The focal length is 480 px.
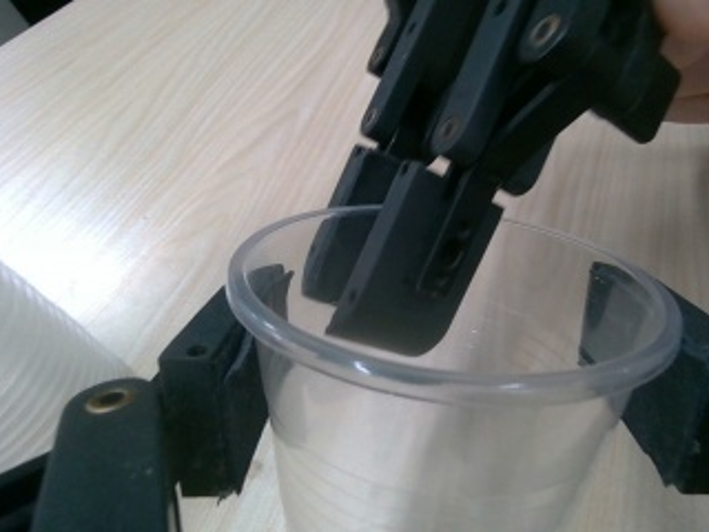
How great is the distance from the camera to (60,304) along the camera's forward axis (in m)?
0.24

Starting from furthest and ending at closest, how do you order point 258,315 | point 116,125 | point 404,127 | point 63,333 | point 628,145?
point 116,125
point 628,145
point 63,333
point 404,127
point 258,315

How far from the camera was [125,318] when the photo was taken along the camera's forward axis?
0.755 feet

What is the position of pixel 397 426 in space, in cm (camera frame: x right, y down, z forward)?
(0.6, 2.1, 6.2)

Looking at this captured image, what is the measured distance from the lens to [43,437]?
0.534 feet

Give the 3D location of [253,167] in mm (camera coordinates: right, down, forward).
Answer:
(-58, -57, 284)

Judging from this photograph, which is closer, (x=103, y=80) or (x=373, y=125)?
(x=373, y=125)

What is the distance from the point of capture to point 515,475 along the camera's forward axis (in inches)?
2.51

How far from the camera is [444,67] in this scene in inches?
4.87

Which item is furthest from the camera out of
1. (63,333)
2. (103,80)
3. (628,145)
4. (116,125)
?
(103,80)

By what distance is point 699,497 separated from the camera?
13.5 cm

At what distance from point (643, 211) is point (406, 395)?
19.8cm

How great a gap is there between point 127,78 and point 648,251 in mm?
387

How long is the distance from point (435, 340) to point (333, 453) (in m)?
0.04

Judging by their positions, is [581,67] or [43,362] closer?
[581,67]

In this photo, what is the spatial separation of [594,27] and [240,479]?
0.09 metres

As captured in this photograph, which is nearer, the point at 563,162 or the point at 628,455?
the point at 628,455

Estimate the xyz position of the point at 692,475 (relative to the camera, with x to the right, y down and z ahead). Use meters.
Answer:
(0.051, 0.032, 0.068)

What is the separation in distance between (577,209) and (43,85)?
42.4 cm

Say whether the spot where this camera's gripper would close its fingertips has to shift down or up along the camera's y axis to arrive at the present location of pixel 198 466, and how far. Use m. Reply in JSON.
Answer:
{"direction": "down", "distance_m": 0.023}

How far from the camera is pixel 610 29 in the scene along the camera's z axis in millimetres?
80

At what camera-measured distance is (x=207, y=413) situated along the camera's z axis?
7.2cm

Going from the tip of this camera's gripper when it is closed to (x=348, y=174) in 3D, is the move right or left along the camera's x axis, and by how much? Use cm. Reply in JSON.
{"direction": "left", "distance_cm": 1.9}

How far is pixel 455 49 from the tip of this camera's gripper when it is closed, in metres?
0.07

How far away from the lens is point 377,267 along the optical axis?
0.308 feet

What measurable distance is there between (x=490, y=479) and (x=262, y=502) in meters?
0.12

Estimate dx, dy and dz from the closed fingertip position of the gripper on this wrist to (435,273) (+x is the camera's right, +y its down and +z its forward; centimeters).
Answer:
(-0.2, -0.6, -1.6)
